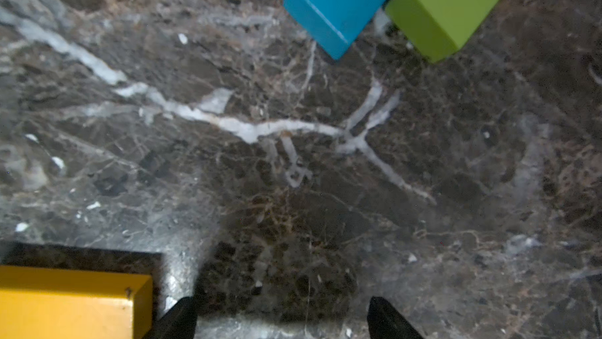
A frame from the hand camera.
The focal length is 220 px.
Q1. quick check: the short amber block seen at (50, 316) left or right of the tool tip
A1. Left.

